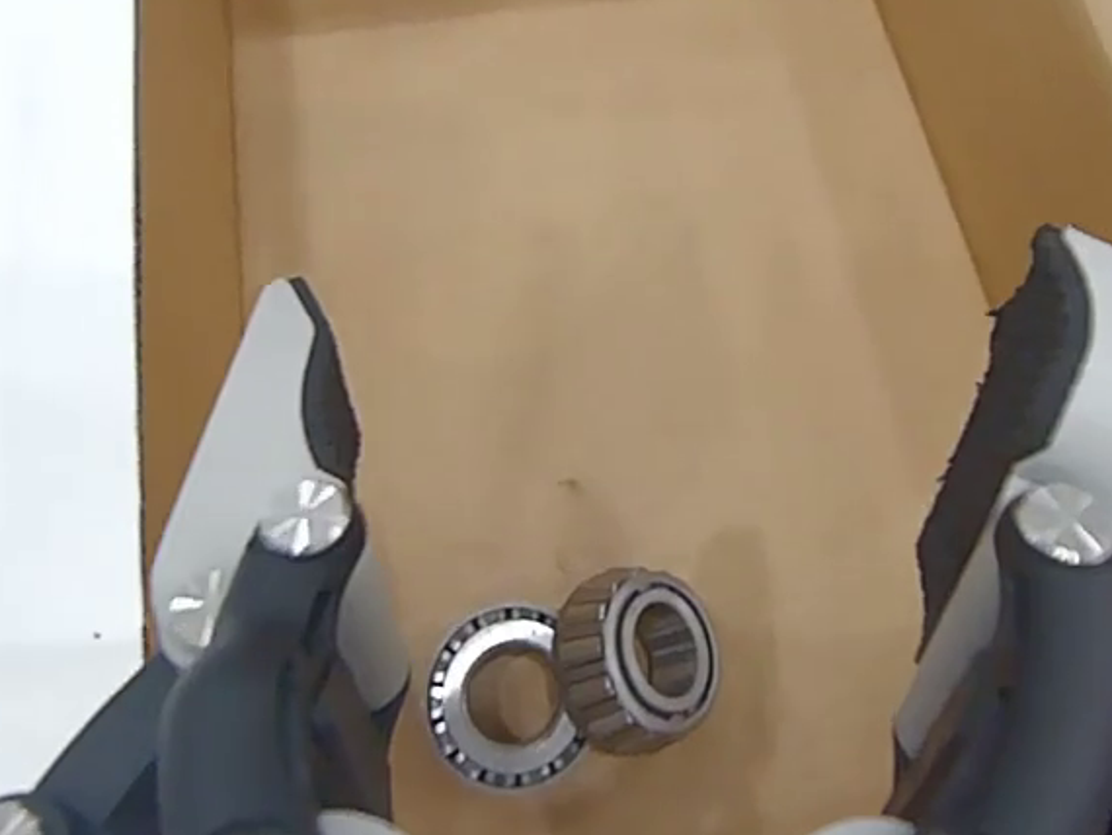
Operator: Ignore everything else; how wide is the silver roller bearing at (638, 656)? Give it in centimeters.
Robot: Around 3.4 centimeters across.
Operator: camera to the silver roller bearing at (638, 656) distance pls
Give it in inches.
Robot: I'd say 7.5 inches.
